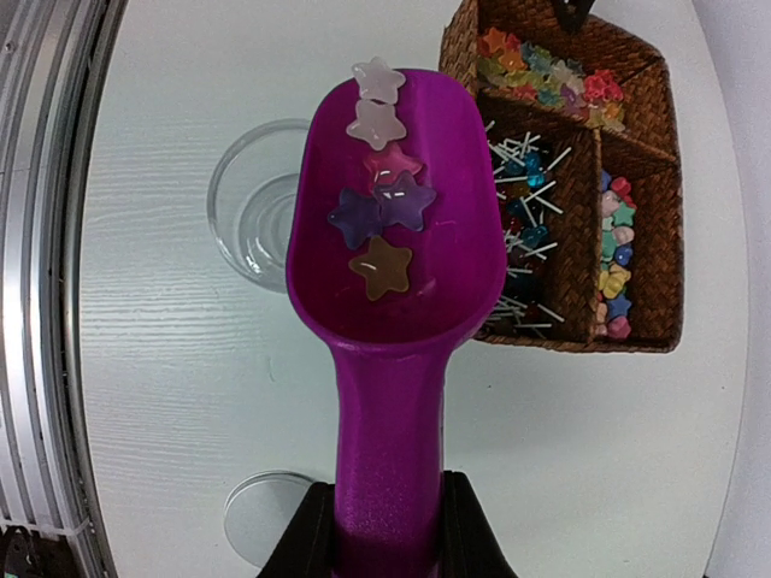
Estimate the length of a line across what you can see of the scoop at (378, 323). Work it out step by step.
True size ≈ 3.8 cm
Edges: (305, 323), (481, 323)
Size in pixels = 481 − 305 = 176 px
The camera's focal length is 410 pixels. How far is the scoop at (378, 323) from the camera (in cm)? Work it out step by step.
Depth = focal length × true size ÷ size in pixels = 410 × 3.8 ÷ 176 = 8.9 cm
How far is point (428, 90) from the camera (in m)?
0.13
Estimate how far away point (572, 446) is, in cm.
32.1
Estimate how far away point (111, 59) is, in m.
0.26
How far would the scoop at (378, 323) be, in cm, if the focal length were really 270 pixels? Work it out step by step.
Depth = focal length × true size ÷ size in pixels = 270 × 3.8 ÷ 176 = 5.8 cm
